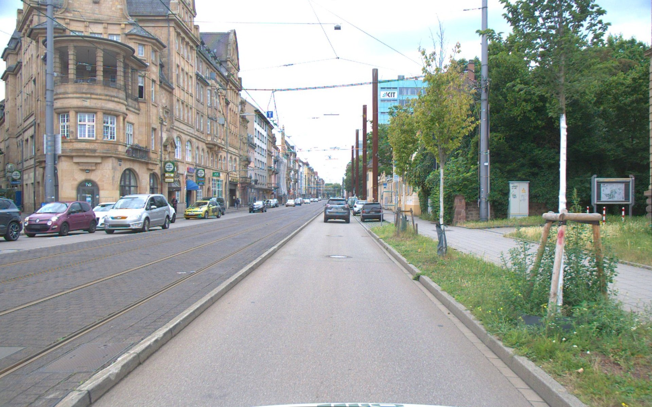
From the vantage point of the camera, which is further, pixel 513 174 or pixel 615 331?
pixel 513 174

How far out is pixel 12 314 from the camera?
7060 millimetres

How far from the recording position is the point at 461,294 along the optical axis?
8.75 meters

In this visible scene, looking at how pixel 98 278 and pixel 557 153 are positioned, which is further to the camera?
pixel 557 153

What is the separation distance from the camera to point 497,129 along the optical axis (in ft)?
104

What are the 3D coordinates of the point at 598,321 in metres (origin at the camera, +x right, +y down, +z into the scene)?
(2.67, 1.16, 5.48)

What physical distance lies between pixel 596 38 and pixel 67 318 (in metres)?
6.77

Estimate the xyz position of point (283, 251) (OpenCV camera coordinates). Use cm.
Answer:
(-145, 148, 1660)

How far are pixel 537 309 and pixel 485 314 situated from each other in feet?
2.74

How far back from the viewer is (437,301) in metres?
8.81

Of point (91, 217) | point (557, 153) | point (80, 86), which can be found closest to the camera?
point (91, 217)

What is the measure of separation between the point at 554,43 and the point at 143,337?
5.63 metres

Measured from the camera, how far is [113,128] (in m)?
40.6

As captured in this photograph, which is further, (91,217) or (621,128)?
(621,128)

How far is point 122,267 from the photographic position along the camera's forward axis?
11.7 metres

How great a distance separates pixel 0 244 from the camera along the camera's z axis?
19633 millimetres

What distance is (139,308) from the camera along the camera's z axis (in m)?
7.28

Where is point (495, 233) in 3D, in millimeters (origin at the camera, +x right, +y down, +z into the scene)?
(7042, 1371, 23448)

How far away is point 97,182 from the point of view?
39832 millimetres

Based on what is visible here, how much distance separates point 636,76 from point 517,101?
256 inches

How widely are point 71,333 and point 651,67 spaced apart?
72.2 ft

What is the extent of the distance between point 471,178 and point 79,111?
27.3 metres

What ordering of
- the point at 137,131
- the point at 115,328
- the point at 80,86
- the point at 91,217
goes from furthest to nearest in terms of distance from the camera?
the point at 137,131, the point at 80,86, the point at 91,217, the point at 115,328
